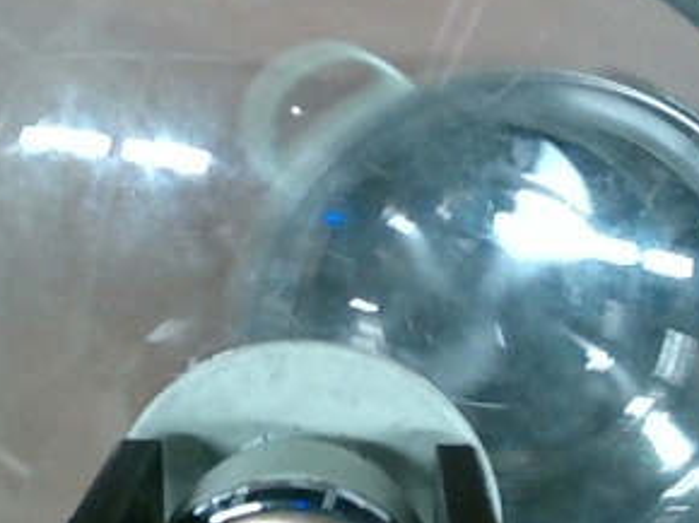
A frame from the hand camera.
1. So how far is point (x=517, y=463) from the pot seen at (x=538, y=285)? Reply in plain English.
They're about 6.1 cm apart.
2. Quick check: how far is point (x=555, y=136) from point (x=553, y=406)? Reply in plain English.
Around 8.6 cm, point to point.
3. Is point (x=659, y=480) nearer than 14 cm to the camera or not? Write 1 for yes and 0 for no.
0
